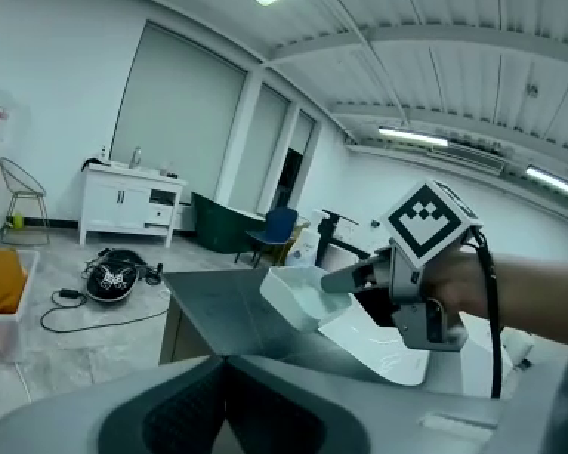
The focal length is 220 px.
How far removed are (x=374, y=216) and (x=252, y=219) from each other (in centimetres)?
338.6

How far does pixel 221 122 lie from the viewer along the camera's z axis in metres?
2.997

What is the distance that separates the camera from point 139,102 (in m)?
2.080

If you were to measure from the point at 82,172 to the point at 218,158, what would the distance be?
6.104ft

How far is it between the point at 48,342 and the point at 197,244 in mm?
2171

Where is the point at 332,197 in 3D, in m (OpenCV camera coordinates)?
(1.180, -0.724, 5.584)

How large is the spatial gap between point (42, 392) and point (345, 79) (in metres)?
4.529

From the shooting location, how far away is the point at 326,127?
4.669 metres

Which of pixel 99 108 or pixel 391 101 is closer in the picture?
pixel 99 108

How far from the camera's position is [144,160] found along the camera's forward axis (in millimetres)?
2314

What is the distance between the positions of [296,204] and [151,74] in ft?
11.255

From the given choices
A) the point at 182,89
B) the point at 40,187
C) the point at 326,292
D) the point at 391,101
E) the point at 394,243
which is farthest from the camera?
the point at 391,101

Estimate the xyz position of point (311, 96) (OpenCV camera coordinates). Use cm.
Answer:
(55.8, -228.0, 376.4)

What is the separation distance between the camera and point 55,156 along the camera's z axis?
1.450 meters

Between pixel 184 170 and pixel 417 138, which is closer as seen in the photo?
pixel 184 170

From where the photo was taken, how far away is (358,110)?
3929 millimetres

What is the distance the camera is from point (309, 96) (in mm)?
3741

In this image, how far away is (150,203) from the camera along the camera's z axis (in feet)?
6.565

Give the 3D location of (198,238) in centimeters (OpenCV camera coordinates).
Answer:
(-111.4, 14.7, 277.8)

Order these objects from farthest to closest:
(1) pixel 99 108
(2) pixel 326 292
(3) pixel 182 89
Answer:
(3) pixel 182 89 > (1) pixel 99 108 > (2) pixel 326 292

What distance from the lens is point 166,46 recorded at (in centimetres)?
209.0

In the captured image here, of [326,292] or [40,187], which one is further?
[40,187]

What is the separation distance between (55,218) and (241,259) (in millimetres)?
2301
